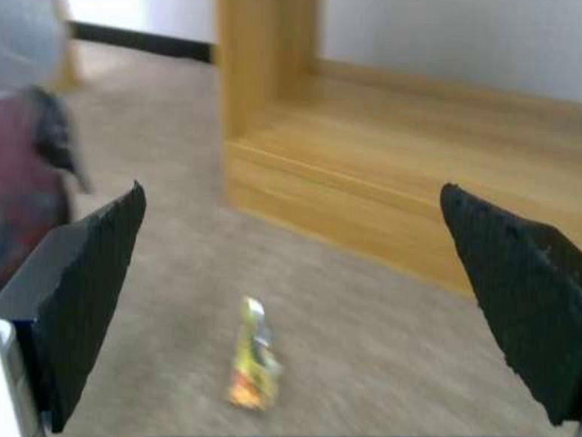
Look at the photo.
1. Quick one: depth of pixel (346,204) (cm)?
40.2 cm
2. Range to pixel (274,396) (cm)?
29.7 cm
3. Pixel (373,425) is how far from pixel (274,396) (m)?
0.077 m
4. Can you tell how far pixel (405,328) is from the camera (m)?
0.347 m
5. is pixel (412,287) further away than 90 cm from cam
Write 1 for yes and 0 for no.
0
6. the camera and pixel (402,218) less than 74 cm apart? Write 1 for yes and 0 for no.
1
